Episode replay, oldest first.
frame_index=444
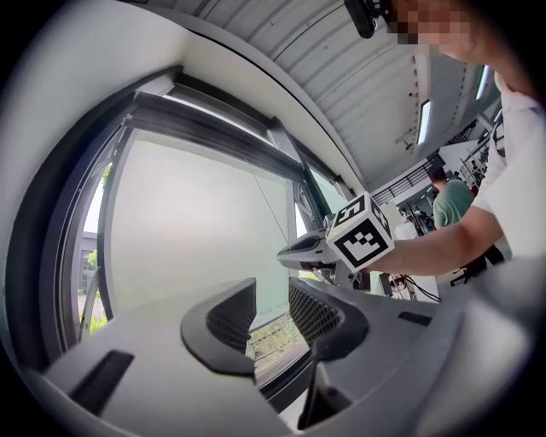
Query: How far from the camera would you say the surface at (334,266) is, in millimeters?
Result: 183
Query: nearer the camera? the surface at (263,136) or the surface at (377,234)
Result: surface at (377,234)
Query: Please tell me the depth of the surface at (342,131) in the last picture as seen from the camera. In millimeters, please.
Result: 1611
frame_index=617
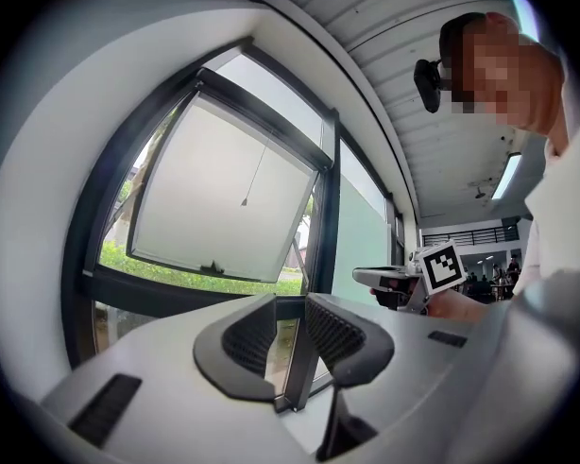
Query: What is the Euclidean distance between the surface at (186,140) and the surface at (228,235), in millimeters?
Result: 493
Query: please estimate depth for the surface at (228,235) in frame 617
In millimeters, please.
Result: 693
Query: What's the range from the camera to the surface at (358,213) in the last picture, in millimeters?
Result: 1257
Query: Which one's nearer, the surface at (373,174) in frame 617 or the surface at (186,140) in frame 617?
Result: surface at (186,140) in frame 617
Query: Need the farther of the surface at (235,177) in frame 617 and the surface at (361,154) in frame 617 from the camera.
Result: surface at (361,154) in frame 617
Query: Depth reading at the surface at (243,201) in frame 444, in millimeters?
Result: 569
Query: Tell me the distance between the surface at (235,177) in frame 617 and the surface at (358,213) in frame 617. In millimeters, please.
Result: 1100
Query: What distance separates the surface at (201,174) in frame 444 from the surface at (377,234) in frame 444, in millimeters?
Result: 543
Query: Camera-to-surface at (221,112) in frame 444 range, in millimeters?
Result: 760
